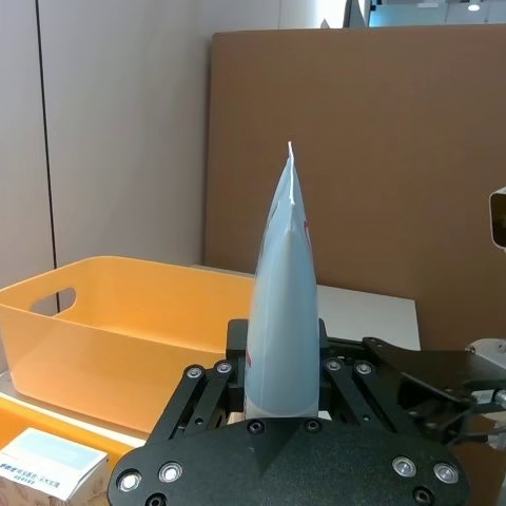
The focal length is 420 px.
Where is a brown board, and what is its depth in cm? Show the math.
Location: (400, 158)
Endpoints: (401, 28), (401, 296)
Size in pixels = 296 - 28 = 268 px
Physical size: about 50.8 cm
Distance = focal length * physical size / size in pixels = 420 * 50.8 / 268 = 79.6 cm
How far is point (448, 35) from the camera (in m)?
0.71
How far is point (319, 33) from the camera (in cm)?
78.8
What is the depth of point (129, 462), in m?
0.11
